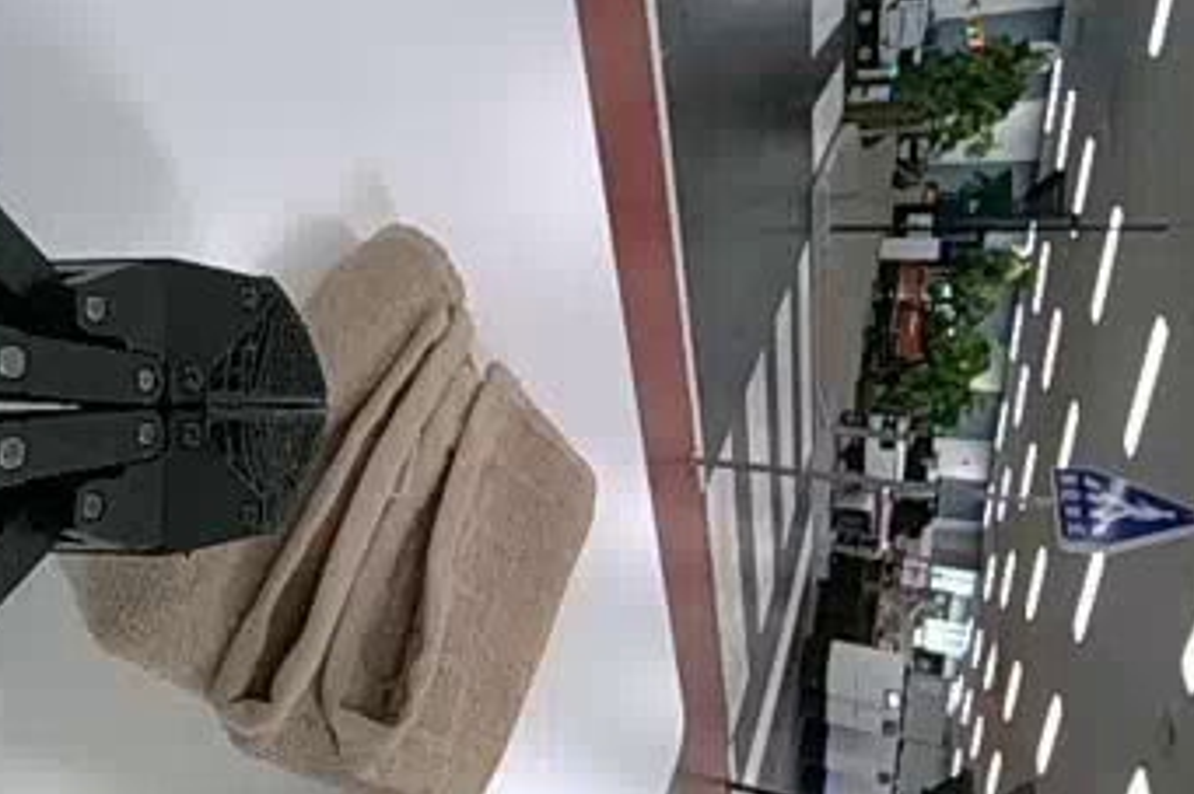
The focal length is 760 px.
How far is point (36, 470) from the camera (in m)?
0.134
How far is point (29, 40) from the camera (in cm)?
20.3
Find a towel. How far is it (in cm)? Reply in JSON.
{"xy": [512, 550], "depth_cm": 33.8}
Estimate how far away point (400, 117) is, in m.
0.332
